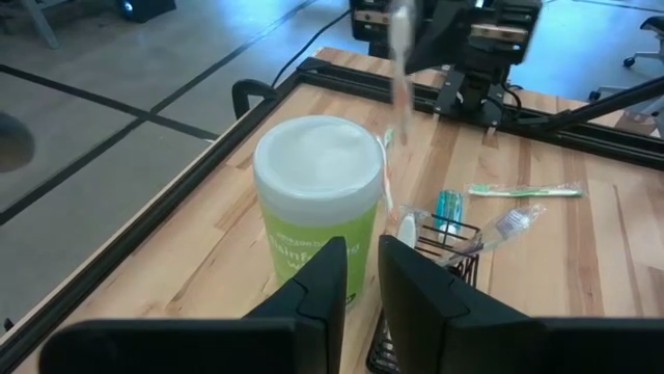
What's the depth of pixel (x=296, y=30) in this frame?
I'd say 313.9 cm.
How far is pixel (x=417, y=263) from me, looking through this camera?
The depth is 8.3 cm.
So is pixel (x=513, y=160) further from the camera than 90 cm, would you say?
no
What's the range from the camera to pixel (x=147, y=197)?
169.2 cm.
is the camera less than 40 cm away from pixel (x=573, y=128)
no
